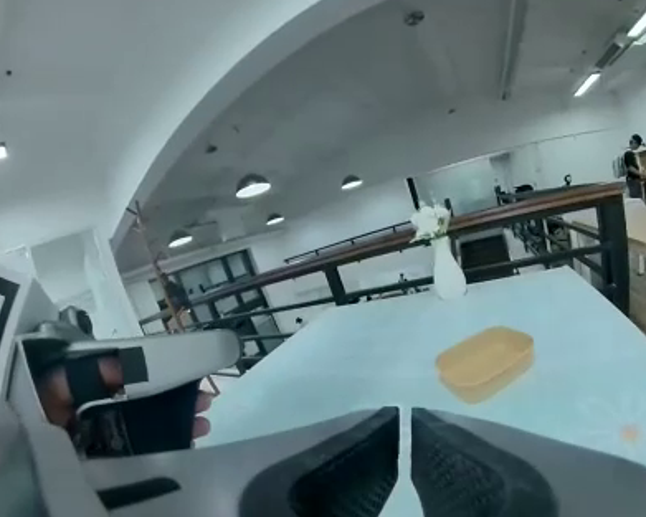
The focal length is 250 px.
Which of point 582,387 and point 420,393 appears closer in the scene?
point 582,387

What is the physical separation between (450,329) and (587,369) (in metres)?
0.329

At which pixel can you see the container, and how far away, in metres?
(483, 357), 0.343 metres

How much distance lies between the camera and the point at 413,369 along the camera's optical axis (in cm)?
44.4

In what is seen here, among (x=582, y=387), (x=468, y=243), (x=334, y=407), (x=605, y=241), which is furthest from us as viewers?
(x=468, y=243)

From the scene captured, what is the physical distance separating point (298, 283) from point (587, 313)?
8.302m

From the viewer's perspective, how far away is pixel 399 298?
36.03 inches

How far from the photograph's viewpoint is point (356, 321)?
0.851 m

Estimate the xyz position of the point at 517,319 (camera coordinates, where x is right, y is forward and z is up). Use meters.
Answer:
(0.429, 0.433, -0.135)

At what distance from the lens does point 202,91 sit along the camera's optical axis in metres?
1.452

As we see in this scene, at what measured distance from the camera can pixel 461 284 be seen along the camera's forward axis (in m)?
0.681

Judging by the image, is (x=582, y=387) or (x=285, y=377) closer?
(x=582, y=387)

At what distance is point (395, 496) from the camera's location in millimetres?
210

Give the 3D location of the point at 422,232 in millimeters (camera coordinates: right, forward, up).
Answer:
(283, 689, 82)

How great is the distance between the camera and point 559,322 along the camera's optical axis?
1.136 ft

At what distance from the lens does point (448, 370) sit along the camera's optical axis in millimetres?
347

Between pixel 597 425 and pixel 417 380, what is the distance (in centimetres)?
30.5

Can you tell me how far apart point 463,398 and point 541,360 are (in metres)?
0.157
